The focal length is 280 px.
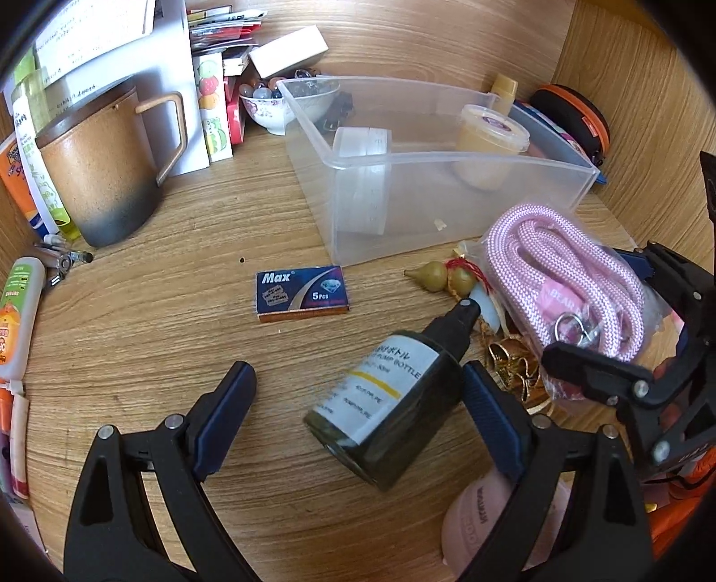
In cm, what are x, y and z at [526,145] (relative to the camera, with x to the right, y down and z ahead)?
(14.1, -12.2, 17.7)

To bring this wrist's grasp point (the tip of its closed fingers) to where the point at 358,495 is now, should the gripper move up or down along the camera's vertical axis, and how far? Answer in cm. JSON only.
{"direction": "down", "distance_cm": 5.2}

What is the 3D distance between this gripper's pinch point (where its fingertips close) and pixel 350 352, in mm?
6

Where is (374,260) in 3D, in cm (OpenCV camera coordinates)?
(1.0, -1.8, 16.6)

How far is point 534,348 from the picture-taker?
0.368 feet

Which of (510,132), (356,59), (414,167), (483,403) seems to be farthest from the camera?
(356,59)

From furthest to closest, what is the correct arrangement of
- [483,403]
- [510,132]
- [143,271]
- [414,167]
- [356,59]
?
1. [356,59]
2. [510,132]
3. [143,271]
4. [414,167]
5. [483,403]

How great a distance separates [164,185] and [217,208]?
8.2 centimetres

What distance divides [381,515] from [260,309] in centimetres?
11.3

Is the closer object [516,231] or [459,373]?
[459,373]

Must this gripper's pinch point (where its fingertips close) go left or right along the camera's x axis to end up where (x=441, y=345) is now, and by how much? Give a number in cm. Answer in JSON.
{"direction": "right", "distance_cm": 3.2}

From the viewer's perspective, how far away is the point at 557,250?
13.0 cm

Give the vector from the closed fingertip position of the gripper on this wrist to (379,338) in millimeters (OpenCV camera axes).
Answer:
(11, -10, 6)

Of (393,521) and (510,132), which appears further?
(510,132)

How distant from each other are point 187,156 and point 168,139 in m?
0.032

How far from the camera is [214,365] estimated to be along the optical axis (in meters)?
0.117

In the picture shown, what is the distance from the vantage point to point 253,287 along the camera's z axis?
0.145 m

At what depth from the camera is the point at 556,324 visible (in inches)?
4.03

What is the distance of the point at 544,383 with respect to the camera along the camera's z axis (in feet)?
0.340

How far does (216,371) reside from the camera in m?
0.116

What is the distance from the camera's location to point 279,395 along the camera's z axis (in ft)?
0.377

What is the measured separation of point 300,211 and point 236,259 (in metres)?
0.057

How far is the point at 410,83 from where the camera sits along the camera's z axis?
20.5cm

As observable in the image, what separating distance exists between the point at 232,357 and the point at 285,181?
0.146 m

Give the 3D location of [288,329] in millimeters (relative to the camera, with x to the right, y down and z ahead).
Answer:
(-35, 20, 134)
